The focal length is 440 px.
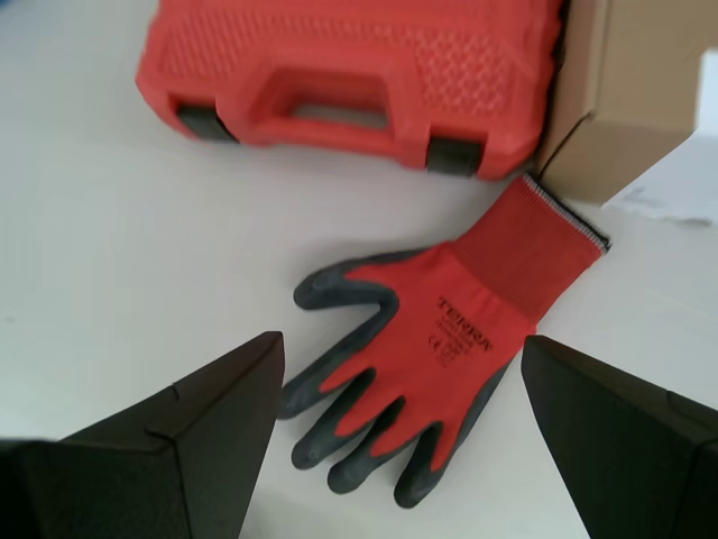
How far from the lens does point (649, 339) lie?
28.8 cm

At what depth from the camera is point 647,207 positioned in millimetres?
285

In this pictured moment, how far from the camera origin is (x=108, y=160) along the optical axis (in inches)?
14.05

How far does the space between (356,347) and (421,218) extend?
106 mm

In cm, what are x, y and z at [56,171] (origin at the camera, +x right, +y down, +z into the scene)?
(-25.9, -8.5, 36.2)

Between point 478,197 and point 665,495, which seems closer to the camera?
point 665,495

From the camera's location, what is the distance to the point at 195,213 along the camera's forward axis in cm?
34.1

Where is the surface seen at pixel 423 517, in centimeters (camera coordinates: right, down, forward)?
(4.0, 16.6, 29.2)

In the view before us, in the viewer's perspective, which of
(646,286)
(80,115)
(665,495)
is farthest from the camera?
(80,115)

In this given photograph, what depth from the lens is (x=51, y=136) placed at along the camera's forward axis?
367 millimetres

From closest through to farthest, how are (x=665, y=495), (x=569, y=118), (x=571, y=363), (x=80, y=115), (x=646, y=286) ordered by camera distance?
(x=665, y=495)
(x=571, y=363)
(x=569, y=118)
(x=646, y=286)
(x=80, y=115)

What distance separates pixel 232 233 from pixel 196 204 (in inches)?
1.53

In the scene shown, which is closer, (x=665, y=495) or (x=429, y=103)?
(x=665, y=495)

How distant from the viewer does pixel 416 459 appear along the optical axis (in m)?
0.28

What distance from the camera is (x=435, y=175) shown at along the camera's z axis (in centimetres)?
32.1

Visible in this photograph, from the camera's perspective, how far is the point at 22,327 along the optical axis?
0.35m

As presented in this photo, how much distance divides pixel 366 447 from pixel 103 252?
257 millimetres

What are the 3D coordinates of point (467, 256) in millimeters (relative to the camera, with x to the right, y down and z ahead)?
(67, -10, 286)

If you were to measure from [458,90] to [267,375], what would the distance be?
0.740 feet

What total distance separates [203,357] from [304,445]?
10.7cm

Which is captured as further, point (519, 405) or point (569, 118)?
point (519, 405)

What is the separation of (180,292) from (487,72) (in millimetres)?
266

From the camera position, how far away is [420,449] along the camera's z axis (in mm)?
282
